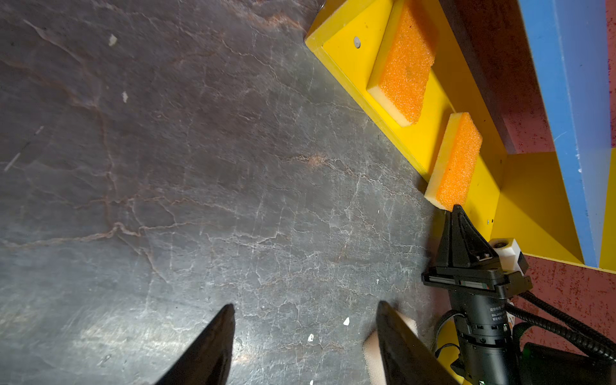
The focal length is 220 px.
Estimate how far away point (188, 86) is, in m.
0.146
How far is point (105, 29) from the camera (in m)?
0.122
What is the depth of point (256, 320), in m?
0.180
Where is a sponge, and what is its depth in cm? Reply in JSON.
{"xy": [458, 153], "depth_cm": 29.6}
